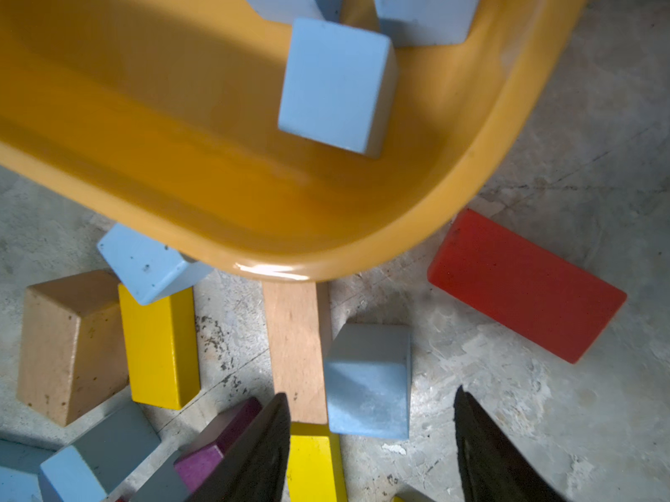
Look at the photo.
Between pixel (82, 458) and pixel (656, 463), what's closest to the camera?

Looks like pixel (656, 463).

Not the pixel distance, the real one: how far is pixel (646, 20) from pixel (656, 463)? (in cm)

Just about 15.8 centimetres.

Distance between pixel (119, 272) and pixel (82, 458) please
(in cm)

About 9.5 centimetres apart.

I need the actual distance from pixel (508, 233) to pixel (447, 354), not the on-screen one. (in cm)

Close to 5.7 centimetres.

depth of pixel (646, 20)
(in cm)

8.1 centimetres or so.

Between pixel (508, 233) and pixel (447, 354), which is nearer the lens?

pixel (508, 233)

distance from camera to pixel (119, 272)? (in cm)

Roughly 12.2 centimetres from the viewpoint.

